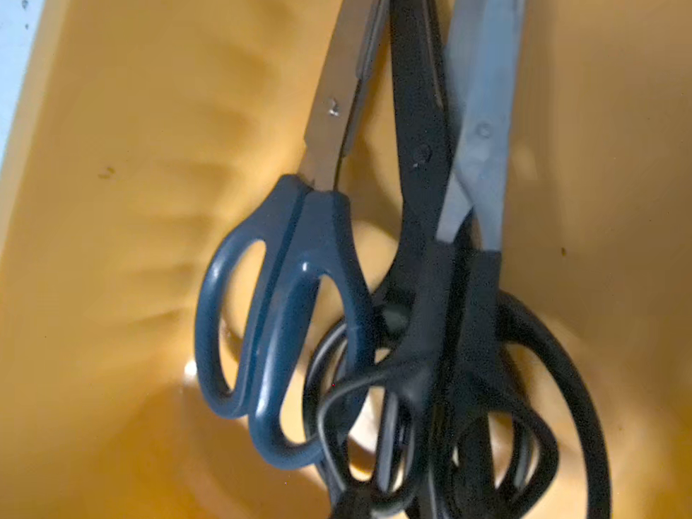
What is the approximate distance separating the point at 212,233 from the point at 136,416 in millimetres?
61

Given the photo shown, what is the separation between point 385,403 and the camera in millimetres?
118

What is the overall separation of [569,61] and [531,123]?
0.017 meters

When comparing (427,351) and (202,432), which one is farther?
(202,432)

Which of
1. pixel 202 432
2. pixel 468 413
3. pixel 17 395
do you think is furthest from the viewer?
pixel 202 432

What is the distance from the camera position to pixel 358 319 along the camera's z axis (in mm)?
121

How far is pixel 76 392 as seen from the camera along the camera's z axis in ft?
0.464

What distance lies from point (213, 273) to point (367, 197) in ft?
0.160

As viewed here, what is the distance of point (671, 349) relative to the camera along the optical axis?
116 mm

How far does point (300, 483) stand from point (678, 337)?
121 mm

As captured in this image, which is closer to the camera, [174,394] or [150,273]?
[150,273]

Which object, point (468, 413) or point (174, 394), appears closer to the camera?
point (468, 413)

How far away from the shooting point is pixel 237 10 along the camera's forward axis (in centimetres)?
12.0

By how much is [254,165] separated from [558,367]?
0.103 meters

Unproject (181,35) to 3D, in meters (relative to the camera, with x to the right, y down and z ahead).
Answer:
(-0.037, -0.048, 0.112)

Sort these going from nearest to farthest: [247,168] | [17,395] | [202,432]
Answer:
[17,395] → [247,168] → [202,432]

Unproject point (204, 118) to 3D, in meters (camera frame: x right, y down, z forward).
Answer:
(-0.036, -0.035, 0.129)

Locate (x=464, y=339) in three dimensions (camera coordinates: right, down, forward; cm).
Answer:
(2.7, 1.7, 10.5)

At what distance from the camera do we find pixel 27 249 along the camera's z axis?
109mm

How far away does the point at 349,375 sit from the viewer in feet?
0.383

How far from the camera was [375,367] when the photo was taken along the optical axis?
0.364ft

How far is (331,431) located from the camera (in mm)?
126

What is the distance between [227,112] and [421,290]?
0.071 m
